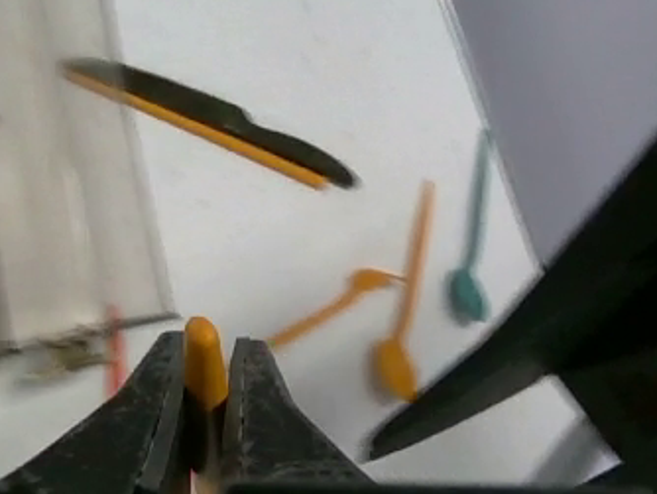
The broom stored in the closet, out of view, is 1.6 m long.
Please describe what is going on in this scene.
A dark gripper is holding something with a rounded orange tip above a white surface. Several colourful utensils and a dark knife-shaped item lie on the surface, with a see-through tray at the left. A large black shape, possibly part of another robot arm, reaches in from the right.
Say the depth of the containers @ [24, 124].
0.368 meters
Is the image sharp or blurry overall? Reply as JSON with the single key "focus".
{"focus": "blurry"}
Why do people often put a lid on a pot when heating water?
A lid keeps heat in, so the water boils sooner.
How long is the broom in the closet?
The broom in the closet is 1.6 m long.
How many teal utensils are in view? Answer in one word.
One
